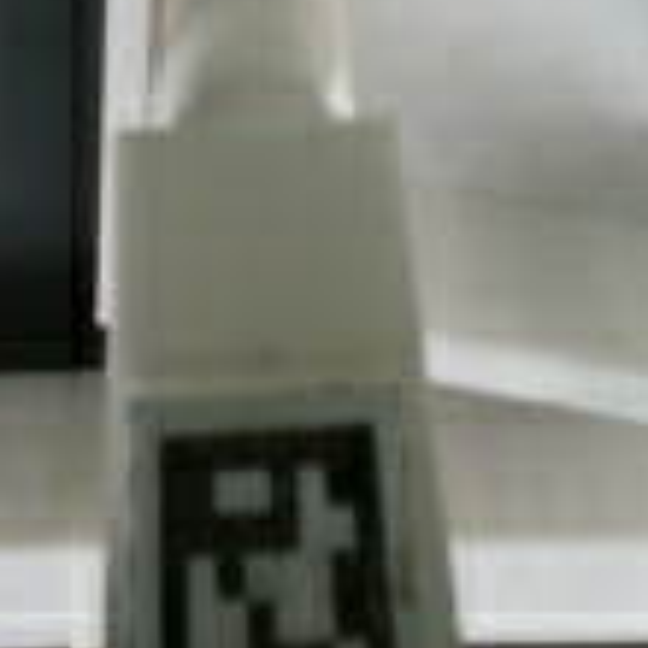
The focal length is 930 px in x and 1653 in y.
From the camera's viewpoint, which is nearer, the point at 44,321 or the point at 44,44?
the point at 44,44

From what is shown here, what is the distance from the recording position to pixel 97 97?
0.598 feet

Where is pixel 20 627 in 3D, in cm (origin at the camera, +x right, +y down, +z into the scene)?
(-6.7, 3.8, 19.8)

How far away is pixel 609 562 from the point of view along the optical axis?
205mm

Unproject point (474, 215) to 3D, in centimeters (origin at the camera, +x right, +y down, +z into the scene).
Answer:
(3.0, -1.2, 19.2)

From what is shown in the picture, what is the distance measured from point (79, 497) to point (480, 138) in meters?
0.09

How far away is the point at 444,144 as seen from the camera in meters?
0.19

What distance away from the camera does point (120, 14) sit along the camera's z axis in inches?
5.27

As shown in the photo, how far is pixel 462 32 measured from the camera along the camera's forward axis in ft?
0.59

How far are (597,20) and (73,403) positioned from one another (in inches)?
4.64

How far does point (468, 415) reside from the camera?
0.21 metres

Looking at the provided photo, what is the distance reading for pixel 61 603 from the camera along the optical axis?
0.20 meters

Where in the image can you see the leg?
[285, 279]

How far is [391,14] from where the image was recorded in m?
0.18

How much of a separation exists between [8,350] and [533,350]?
4.47 inches
